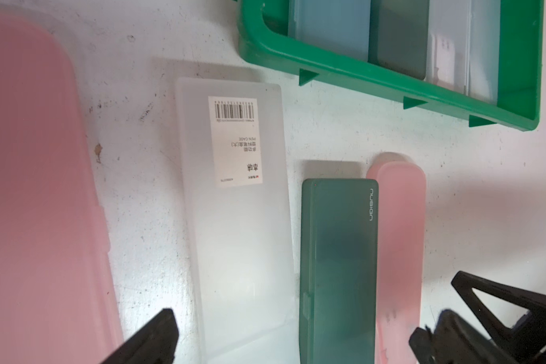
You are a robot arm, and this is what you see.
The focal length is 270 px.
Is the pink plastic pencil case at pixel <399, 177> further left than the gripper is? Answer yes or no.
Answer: No
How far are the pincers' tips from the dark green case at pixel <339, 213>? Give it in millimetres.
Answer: Around 134 mm
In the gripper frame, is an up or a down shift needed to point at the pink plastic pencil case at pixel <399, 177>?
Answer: Down
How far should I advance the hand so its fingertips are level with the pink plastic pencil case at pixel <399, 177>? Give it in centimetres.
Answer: Around 17.7 cm
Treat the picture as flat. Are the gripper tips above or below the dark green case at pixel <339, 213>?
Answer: Below
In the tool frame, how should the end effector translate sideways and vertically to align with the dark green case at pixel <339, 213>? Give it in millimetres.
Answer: Right: 30 mm, then down: 41 mm
